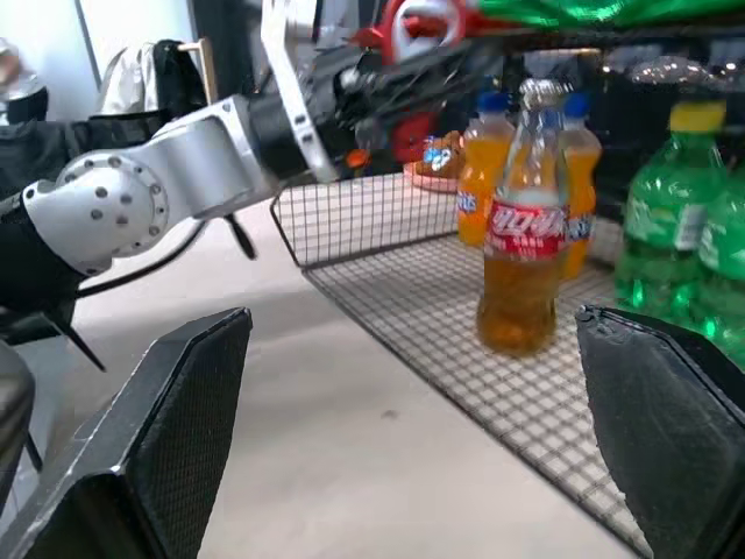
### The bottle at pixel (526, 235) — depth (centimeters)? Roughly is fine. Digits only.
29

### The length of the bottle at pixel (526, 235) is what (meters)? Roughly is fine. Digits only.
0.18

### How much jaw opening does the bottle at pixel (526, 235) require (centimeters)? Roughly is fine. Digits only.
5

